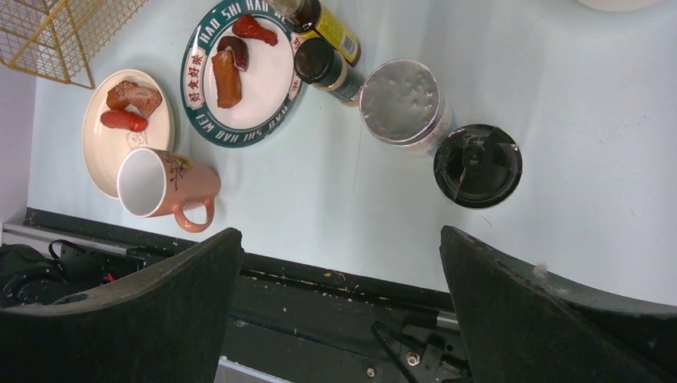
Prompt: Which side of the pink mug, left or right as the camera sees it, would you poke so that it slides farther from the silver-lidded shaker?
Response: right

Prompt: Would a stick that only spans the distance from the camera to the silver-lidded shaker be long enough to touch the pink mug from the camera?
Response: no

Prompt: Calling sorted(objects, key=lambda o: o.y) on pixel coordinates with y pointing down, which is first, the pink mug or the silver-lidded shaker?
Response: the silver-lidded shaker

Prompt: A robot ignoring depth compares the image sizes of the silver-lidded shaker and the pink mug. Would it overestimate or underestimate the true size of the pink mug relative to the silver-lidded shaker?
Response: underestimate

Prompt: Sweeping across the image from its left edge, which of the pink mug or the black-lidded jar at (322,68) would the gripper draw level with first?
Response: the pink mug

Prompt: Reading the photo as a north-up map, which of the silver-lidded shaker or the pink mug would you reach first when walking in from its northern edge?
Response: the silver-lidded shaker

